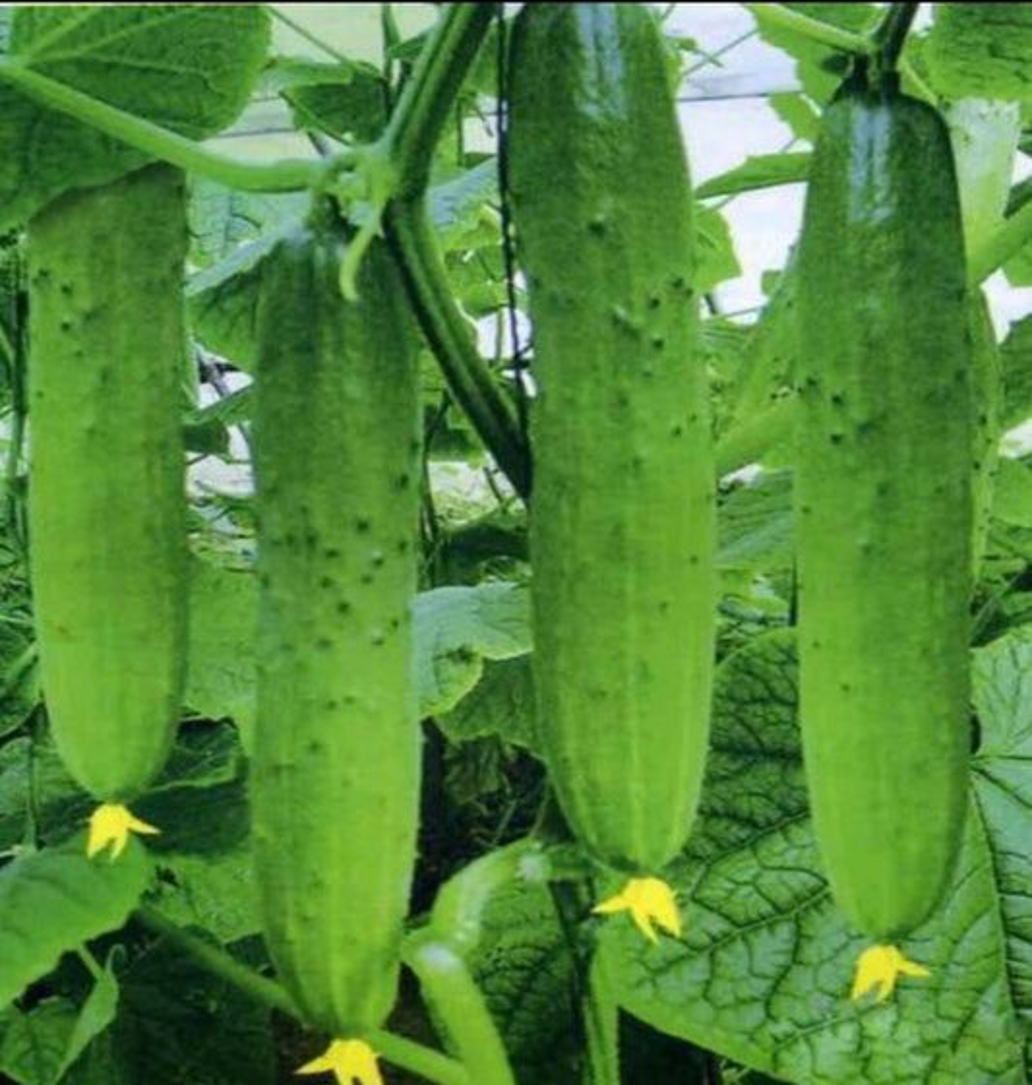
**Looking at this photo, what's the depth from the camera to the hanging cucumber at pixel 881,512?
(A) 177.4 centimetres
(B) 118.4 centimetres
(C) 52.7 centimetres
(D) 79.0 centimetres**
D

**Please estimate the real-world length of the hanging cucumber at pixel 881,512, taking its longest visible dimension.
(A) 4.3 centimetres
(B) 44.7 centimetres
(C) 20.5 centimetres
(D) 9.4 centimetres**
C

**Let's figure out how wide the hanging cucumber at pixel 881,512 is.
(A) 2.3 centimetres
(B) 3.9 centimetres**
B

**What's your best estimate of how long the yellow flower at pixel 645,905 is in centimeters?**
2.0 centimetres

